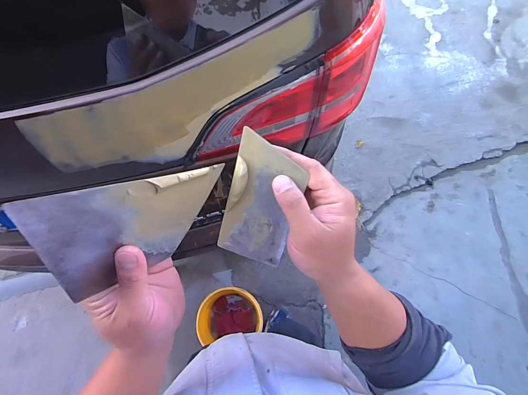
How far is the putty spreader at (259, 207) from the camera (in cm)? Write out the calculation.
Endpoints: (276, 146), (239, 255)
Real size ≈ 11.9 cm
Size in the image = √((276 - 239)² + (255 - 146)²) = 115 px
Focal length ≈ 290 px
Depth = focal length × real size / size in the image = 290 × 11.9 / 115 = 30.0 cm
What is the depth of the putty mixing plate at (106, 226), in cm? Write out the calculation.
Endpoints: (2, 206), (223, 167)
Real size ≈ 19.1 cm
Size in the image = √((223 - 2)² + (206 - 167)²) = 224 px
Depth = focal length × real size / size in the image = 290 × 19.1 / 224 = 24.7 cm
